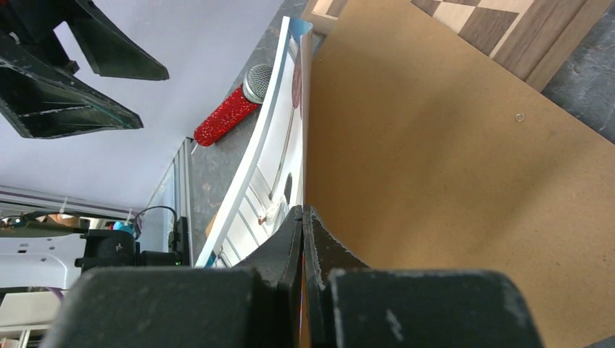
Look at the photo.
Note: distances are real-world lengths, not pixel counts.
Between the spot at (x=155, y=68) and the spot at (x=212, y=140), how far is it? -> 25.1 centimetres.
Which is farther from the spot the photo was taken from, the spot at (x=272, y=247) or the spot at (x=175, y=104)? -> The spot at (x=175, y=104).
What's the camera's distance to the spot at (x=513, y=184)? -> 16.3 centimetres.
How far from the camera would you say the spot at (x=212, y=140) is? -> 54.9 centimetres.
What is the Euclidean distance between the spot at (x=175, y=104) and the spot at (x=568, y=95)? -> 64.9 centimetres.
